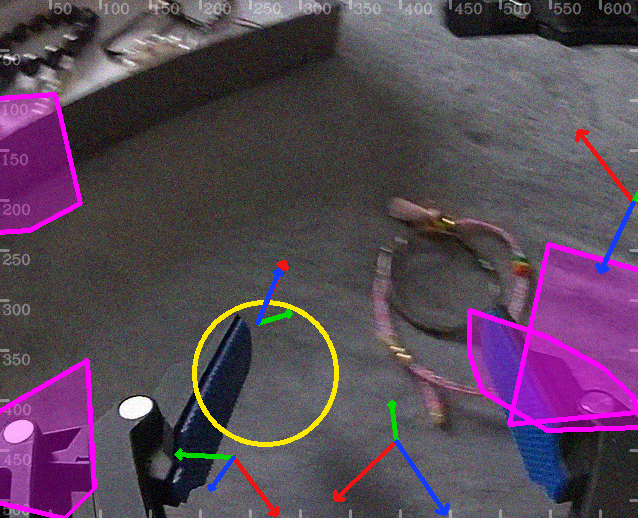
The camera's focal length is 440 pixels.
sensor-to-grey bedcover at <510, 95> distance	23 cm
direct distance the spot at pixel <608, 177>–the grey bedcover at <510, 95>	8 cm
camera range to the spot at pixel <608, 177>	20 cm
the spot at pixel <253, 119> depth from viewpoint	20 cm
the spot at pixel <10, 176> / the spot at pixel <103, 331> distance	9 cm
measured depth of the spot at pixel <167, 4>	25 cm
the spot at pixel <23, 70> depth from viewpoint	21 cm
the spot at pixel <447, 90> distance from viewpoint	22 cm
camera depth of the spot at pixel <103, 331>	15 cm
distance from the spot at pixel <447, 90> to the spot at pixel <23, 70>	26 cm
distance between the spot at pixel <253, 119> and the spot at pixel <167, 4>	14 cm
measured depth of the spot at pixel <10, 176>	16 cm
